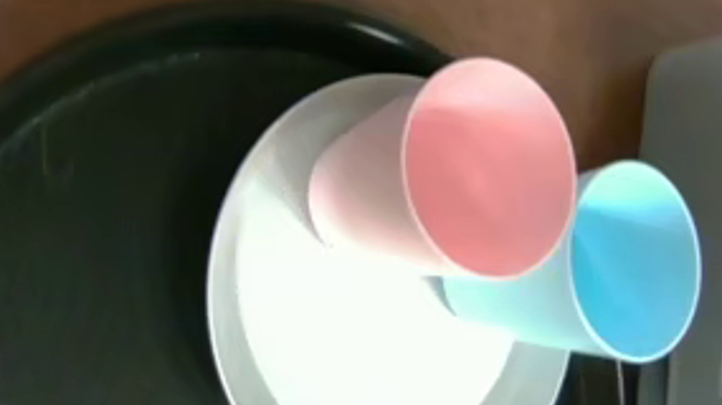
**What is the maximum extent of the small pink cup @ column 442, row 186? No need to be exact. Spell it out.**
ten centimetres

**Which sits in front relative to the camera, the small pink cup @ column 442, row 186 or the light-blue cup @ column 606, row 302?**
the small pink cup

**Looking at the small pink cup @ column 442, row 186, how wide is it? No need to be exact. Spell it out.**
seven centimetres

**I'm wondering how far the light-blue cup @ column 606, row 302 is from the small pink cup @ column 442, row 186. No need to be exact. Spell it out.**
ten centimetres

